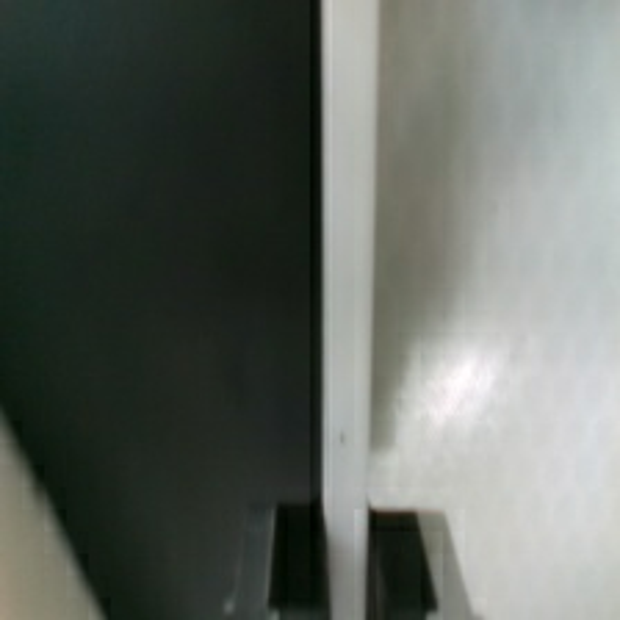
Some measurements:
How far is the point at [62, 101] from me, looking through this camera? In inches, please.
That's 5 inches.
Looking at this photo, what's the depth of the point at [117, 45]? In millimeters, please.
It's 114 millimeters away.
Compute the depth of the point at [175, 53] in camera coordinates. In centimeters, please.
11 centimeters from the camera.
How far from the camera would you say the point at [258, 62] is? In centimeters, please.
12 centimeters or so.
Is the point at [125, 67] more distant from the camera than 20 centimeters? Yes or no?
no
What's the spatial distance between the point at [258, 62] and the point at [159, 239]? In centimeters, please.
It's about 4 centimeters.
